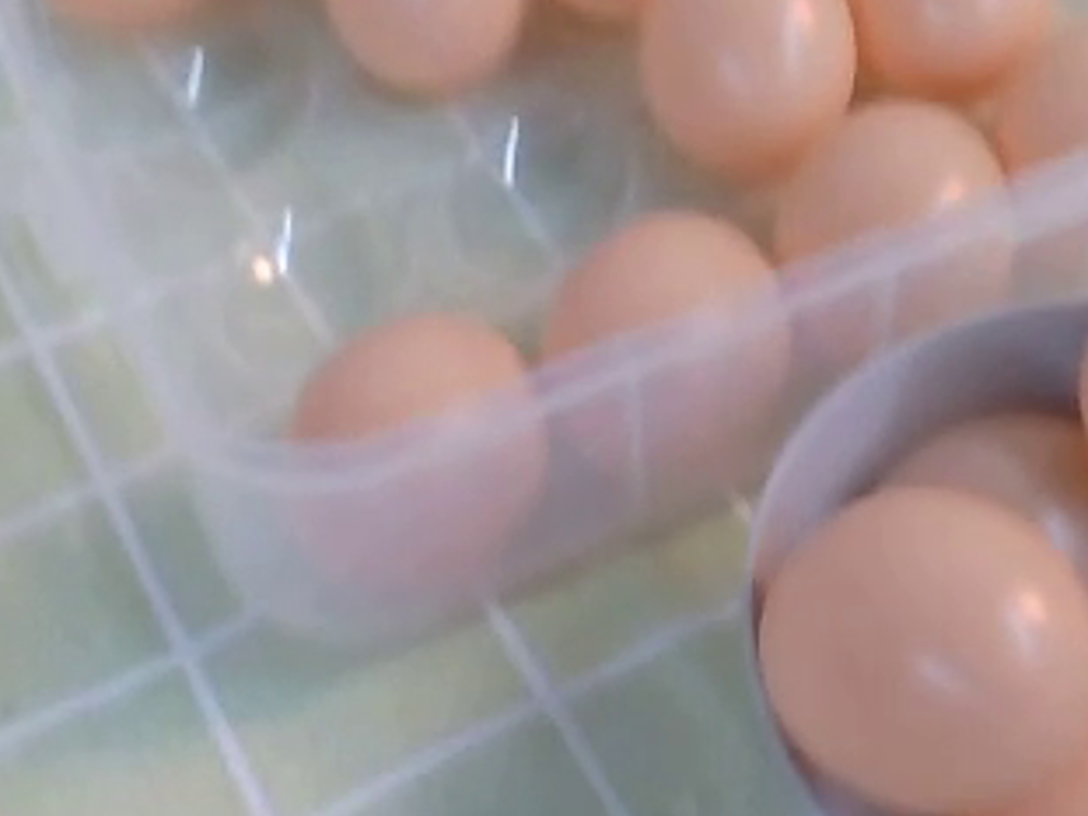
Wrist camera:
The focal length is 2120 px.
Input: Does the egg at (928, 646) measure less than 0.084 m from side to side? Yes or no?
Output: yes
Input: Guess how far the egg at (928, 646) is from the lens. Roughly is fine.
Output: 0.28 m
